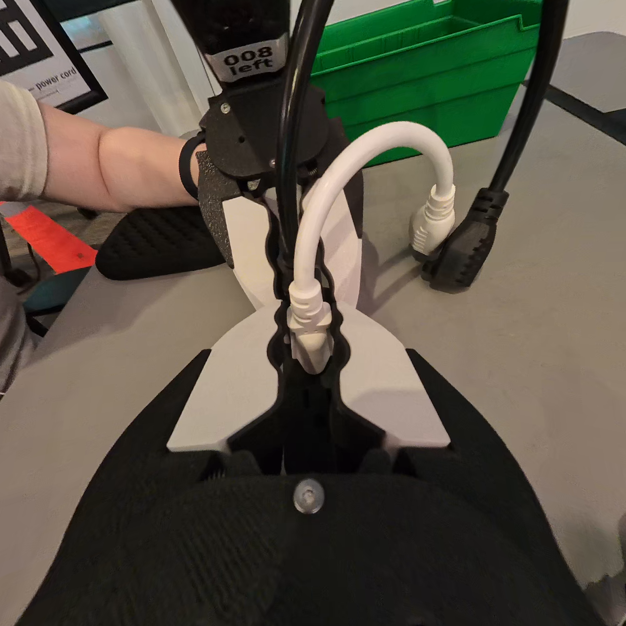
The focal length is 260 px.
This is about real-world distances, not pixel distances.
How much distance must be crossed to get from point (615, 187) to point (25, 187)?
1.892ft

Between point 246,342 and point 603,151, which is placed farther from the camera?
point 603,151

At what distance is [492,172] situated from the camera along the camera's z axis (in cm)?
27.1

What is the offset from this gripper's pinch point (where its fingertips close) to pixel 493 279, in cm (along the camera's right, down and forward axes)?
(13.7, -1.8, 5.2)

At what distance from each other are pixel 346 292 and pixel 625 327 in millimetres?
172

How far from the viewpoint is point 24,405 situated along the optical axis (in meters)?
0.210

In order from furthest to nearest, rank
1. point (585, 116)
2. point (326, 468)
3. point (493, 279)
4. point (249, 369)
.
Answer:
1. point (585, 116)
2. point (493, 279)
3. point (326, 468)
4. point (249, 369)

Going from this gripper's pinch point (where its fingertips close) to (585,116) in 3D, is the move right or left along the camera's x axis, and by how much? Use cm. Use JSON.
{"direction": "right", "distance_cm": 30.9}

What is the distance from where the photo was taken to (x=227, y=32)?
0.348ft

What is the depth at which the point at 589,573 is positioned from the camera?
10.7 cm

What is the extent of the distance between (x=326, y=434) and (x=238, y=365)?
94 millimetres

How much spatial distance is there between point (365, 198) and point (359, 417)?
27.2 centimetres

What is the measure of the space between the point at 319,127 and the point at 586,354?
0.205 meters

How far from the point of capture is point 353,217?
0.507 ft

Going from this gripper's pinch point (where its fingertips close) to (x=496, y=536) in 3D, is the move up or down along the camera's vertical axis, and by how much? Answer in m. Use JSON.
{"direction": "down", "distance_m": 0.045}

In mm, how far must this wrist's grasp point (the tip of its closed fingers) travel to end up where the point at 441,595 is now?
118

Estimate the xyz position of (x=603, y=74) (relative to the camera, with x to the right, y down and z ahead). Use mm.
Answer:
(382, -313, 346)

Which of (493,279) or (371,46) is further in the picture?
(371,46)

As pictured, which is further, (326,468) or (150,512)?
(326,468)

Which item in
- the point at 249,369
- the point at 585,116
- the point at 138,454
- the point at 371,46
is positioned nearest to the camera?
the point at 138,454

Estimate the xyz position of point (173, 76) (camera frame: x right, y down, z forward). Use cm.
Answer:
(-101.9, -172.7, 192.0)

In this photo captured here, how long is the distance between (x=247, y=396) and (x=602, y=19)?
356.5 centimetres

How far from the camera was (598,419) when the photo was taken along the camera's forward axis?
5.36 inches

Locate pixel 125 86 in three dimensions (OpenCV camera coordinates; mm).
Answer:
(-1439, -1739, 2014)

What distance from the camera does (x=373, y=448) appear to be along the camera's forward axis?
6.7 centimetres

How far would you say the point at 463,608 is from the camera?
0.038 meters

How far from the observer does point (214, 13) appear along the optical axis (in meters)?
0.096
